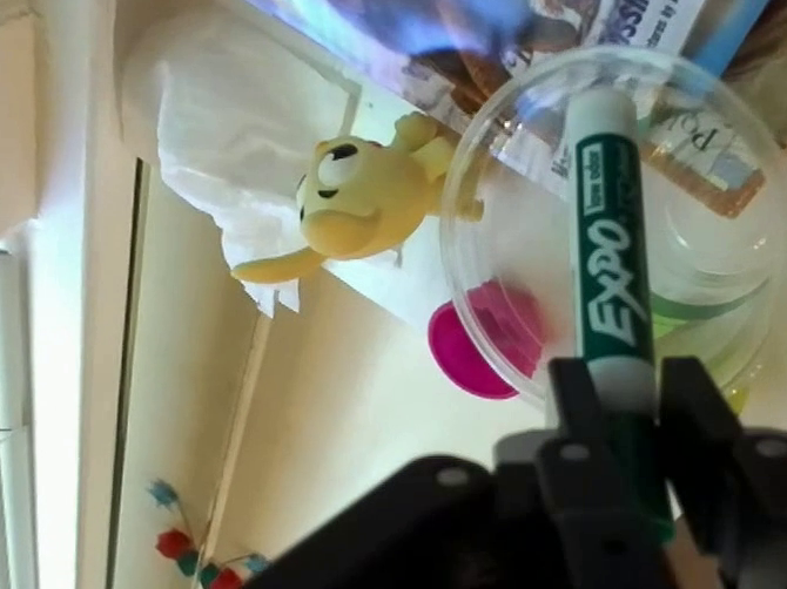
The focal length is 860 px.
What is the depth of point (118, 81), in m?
0.430
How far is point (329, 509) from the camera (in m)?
1.040
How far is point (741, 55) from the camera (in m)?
0.272
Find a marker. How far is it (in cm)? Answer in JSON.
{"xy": [613, 299], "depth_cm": 17.4}
